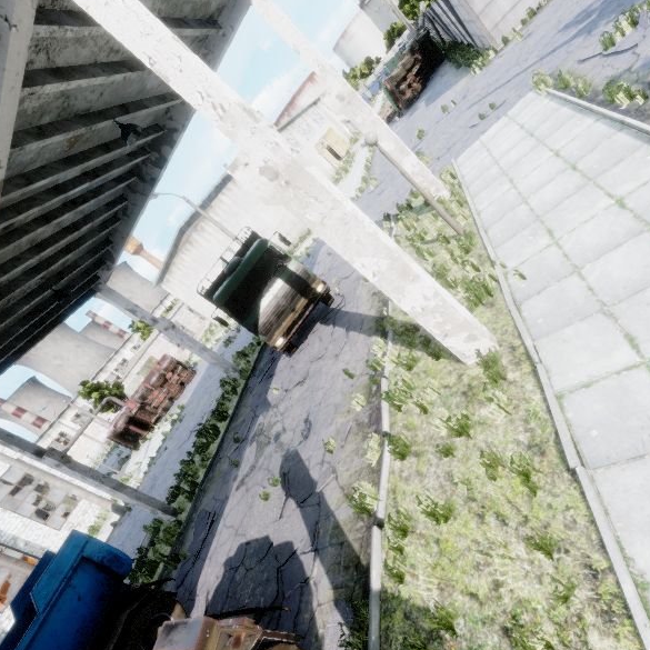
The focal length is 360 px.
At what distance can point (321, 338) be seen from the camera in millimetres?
12422

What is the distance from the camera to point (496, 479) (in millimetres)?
4531

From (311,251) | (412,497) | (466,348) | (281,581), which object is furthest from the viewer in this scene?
(311,251)

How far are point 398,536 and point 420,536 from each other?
0.30 m

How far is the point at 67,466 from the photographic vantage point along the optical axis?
11837 mm

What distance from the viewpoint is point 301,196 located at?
4.71 metres

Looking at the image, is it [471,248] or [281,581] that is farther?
[471,248]

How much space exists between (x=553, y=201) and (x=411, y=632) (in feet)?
24.6

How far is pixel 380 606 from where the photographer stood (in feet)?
15.6

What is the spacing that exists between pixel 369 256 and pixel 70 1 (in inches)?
224

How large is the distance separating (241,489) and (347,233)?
8451 millimetres

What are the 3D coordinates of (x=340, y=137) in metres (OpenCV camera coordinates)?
(2.16, -26.07, 48.65)

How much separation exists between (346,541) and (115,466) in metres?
41.8

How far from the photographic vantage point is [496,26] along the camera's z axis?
56.3 ft

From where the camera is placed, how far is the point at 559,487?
12.9ft

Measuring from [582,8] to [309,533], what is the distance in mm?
18282

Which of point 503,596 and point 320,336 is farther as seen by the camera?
point 320,336

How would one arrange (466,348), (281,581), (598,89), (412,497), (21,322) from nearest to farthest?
1. (412,497)
2. (466,348)
3. (281,581)
4. (598,89)
5. (21,322)

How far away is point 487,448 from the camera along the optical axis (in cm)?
491

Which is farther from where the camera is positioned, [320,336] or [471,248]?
[320,336]

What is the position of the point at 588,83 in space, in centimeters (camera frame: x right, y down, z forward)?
(635, -582, 841)

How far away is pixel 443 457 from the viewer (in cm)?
532

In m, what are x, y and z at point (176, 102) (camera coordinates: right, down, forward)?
(-4.38, -6.55, 10.33)
